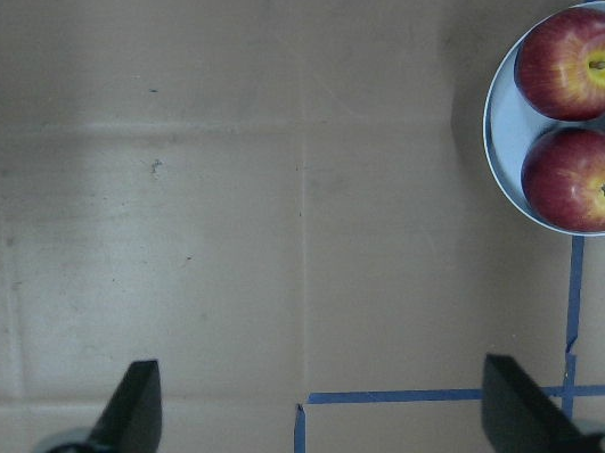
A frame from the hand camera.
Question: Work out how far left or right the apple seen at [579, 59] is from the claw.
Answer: Maybe 0.191 meters right.

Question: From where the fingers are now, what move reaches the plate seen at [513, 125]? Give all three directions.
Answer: It's 0.176 meters right, 0.071 meters up and 0.278 meters forward.

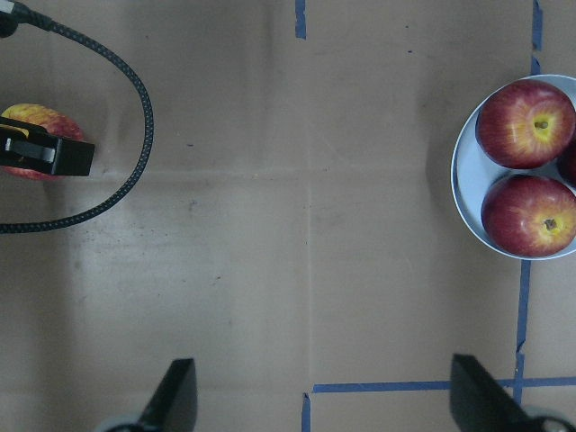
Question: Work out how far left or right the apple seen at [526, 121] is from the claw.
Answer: Maybe 0.191 meters right.

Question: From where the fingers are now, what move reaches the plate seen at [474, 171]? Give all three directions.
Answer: It's 0.176 meters right, 0.073 meters up and 0.277 meters forward.

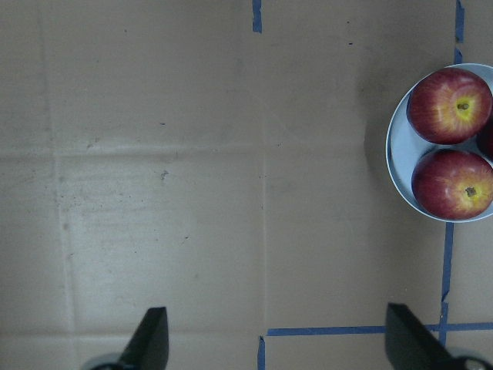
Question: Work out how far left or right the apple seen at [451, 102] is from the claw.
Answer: Maybe 0.191 meters right.

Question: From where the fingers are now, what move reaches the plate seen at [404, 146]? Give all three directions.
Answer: It's 0.174 meters right, 0.073 meters up and 0.278 meters forward.

